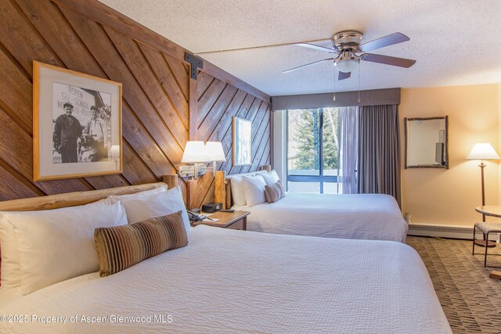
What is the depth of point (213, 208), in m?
3.574
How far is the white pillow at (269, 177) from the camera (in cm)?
486.7
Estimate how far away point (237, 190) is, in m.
4.125
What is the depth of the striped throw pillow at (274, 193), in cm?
429.3
